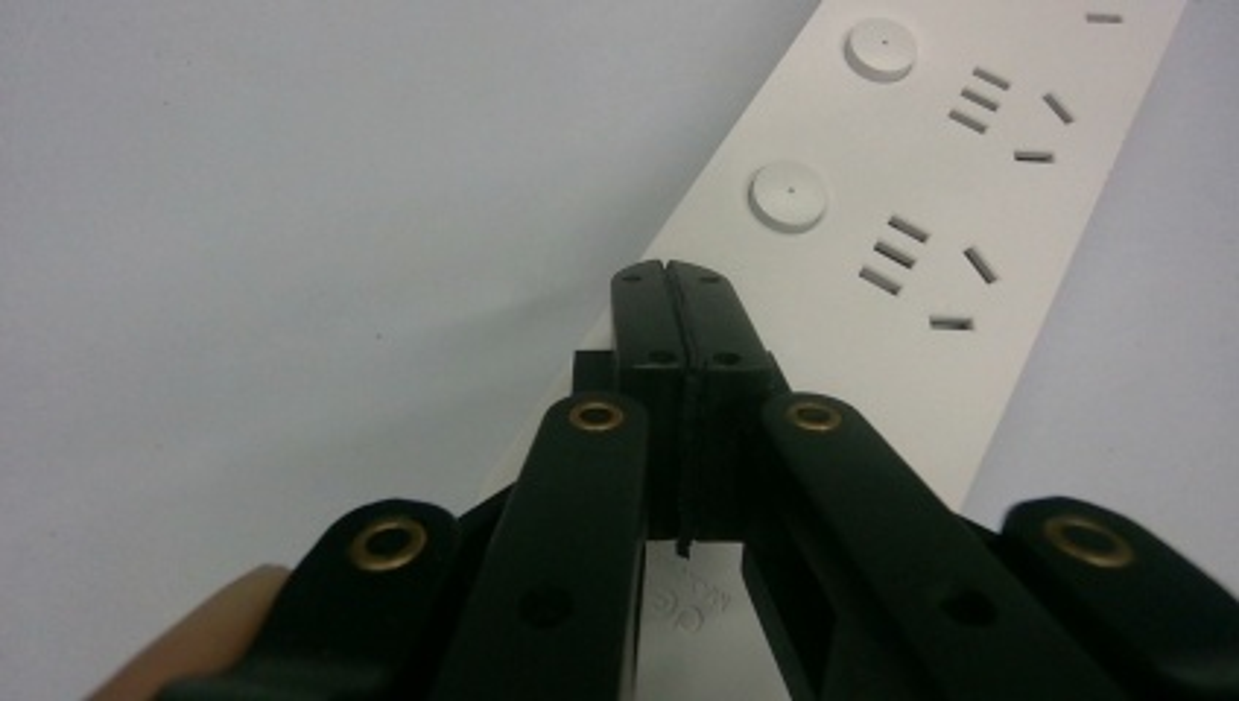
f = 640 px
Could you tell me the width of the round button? roughly 0.015 m
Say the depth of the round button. roughly 0.122 m
